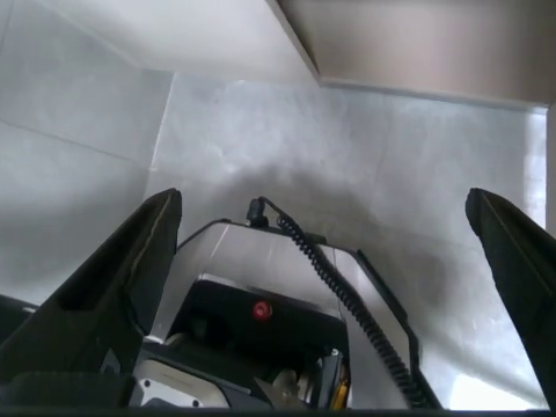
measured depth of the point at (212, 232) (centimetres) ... 61
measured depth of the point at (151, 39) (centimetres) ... 68
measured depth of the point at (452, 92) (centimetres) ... 59
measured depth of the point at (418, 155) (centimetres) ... 73
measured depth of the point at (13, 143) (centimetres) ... 67
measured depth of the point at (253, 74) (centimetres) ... 73
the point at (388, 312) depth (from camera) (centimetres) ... 51
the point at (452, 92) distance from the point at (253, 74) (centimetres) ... 36
